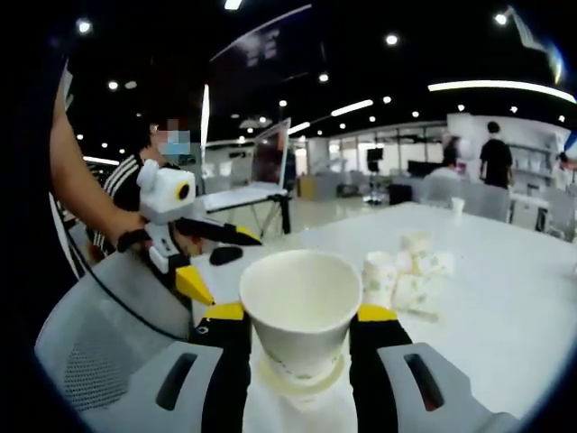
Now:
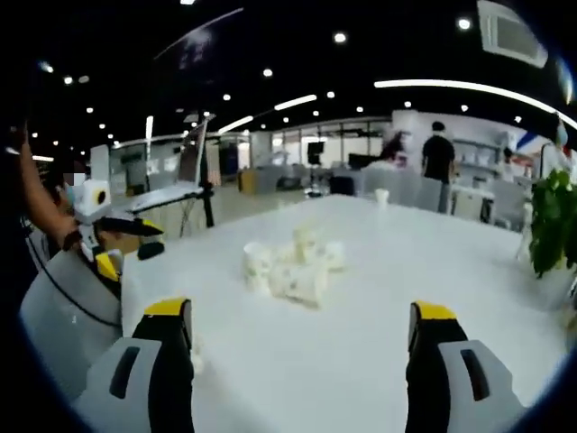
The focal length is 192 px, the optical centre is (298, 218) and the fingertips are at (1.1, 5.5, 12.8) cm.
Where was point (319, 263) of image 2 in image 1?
[436, 275]
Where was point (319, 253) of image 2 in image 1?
[433, 263]
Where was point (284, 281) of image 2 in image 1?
[411, 295]
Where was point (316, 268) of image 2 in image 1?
[435, 280]
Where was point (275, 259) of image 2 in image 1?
[397, 270]
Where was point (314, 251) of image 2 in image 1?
[427, 261]
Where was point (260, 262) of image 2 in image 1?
[385, 274]
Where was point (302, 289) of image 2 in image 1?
[429, 302]
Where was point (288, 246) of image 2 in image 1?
[402, 256]
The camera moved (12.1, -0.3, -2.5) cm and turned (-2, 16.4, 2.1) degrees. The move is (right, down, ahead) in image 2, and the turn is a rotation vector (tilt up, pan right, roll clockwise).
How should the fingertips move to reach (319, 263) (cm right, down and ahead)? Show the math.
Same point in image 1: (436, 275)
Lens distortion: too large to triangulate
Depth: about 36.3 cm
Right of the camera: about 4.1 cm
Down from the camera: about 8.8 cm
From the fingertips = (right, down, depth) - fingertips = (4.1, 8.8, 36.3) - (1.1, 5.5, 12.8) = (3.0, 3.3, 23.5) cm
Would closing now pinch that exact spot? no
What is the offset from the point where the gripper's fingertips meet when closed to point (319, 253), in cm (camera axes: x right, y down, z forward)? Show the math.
Same point in image 1: (433, 263)
Lens distortion: too large to triangulate
Depth: about 37.3 cm
Right of the camera = (x - centre x) * depth / focal length = (319 - 298) * 37.3 / 192 = 4.1 cm
Down from the camera = (y - centre y) * depth / focal length = (253 - 218) * 37.3 / 192 = 6.8 cm
From the fingertips = (right, down, depth) - fingertips = (4.1, 6.8, 37.3) - (1.1, 5.5, 12.8) = (3.0, 1.3, 24.5) cm
Would closing now pinch that exact spot? no
